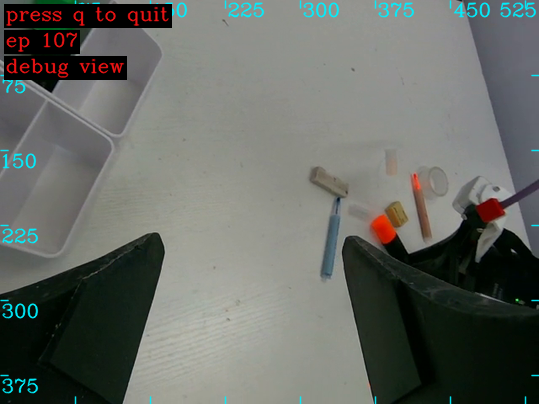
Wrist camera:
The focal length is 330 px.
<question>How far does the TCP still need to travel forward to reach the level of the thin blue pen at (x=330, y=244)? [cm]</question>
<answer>14.2 cm</answer>
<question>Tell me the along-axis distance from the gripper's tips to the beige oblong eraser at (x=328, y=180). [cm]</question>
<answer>21.1 cm</answer>
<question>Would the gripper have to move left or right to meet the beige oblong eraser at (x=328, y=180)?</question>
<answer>Right</answer>
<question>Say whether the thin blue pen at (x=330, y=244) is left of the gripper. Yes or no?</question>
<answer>No</answer>
